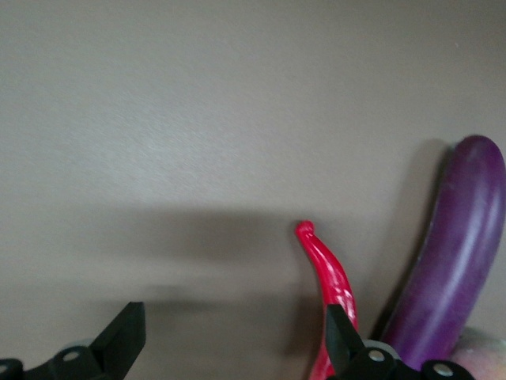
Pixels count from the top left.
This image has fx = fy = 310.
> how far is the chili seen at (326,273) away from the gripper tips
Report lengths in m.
0.064 m
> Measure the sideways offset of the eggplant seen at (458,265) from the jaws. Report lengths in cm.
right: 13.4 cm
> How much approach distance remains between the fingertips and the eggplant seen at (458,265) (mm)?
23 mm
